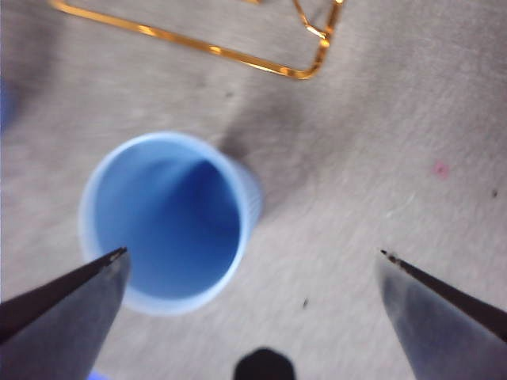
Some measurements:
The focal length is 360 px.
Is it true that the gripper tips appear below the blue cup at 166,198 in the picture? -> Yes.
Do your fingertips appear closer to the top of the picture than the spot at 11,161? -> No.
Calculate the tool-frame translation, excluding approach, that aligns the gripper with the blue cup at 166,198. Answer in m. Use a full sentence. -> The in-plane displacement from the gripper axis to the blue cup at 166,198 amounts to 0.064 m left and 0.021 m down.
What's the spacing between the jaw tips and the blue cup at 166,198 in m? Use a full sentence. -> The blue cup at 166,198 sits 0.137 m from the gripper's fingertips.
